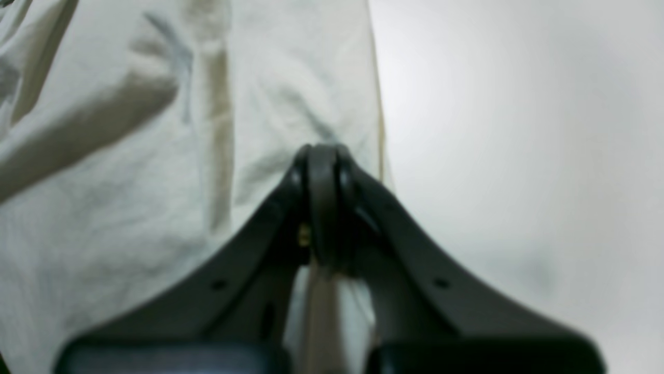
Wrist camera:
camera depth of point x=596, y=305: 113 mm
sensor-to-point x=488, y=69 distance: 131 mm
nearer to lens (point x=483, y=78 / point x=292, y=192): point x=292, y=192
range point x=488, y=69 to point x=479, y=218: 69 mm
